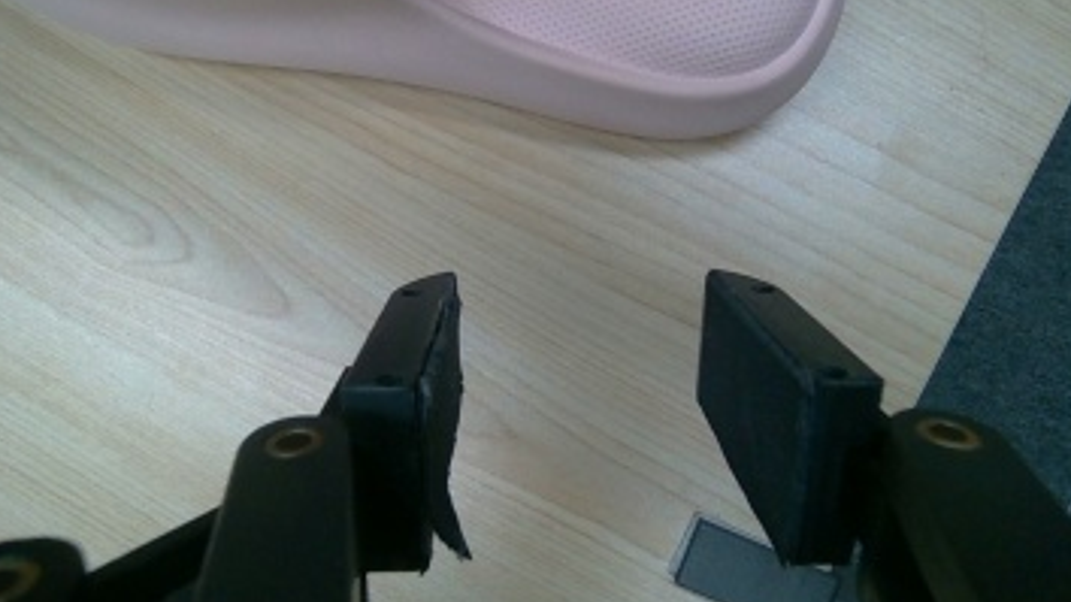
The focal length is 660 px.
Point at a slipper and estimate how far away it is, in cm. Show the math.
Position in the image: (621, 22)
Edges: (71, 25), (833, 25)
Apparent size = 833 - 71 = 762 px
Physical size ~ 22.2 cm
Distance from the camera = focal length * physical size / apparent size = 660 * 22.2 / 762 = 19.2 cm
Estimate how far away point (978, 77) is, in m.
0.202
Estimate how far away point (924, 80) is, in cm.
20.2
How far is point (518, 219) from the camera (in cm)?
20.4
